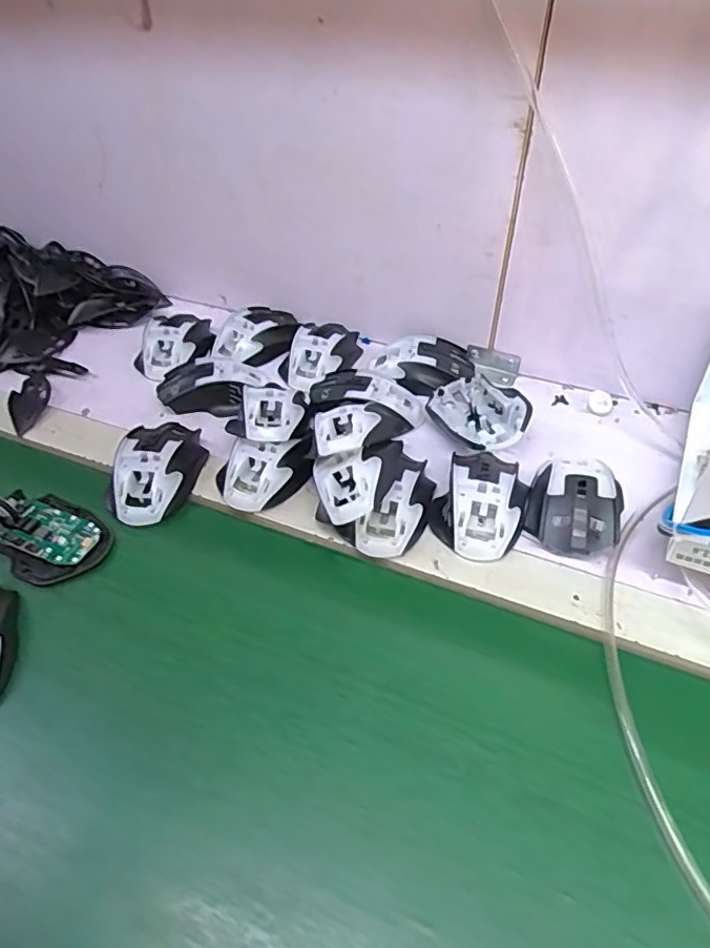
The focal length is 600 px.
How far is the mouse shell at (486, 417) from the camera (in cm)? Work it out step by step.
Endpoints: (438, 388), (521, 438)
Physical size ≈ 9.2 cm
Size in pixels = √((521 − 438)² + (438 − 388)²) = 97 px
Distance from the camera = focal length × physical size ÷ size in pixels = 600 × 9.2 ÷ 97 = 56.9 cm
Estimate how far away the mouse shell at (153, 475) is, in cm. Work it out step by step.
Endpoints: (159, 425), (159, 524)
Physical size ≈ 8.8 cm
Size in pixels = 524 − 425 = 99 px
Distance from the camera = focal length × physical size ÷ size in pixels = 600 × 8.8 ÷ 99 = 53.3 cm
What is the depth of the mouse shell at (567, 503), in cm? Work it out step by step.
Endpoints: (525, 507), (624, 507)
Physical size ≈ 8.2 cm
Size in pixels = 624 − 525 = 99 px
Distance from the camera = focal length × physical size ÷ size in pixels = 600 × 8.2 ÷ 99 = 49.7 cm
